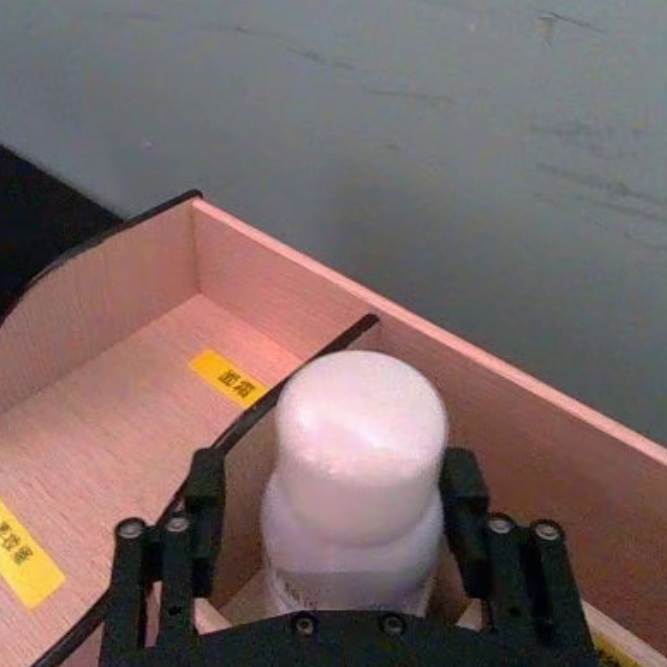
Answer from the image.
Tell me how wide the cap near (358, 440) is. Somewhere near 3.6 centimeters.
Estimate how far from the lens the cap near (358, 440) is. Depth: 13.2 centimeters.
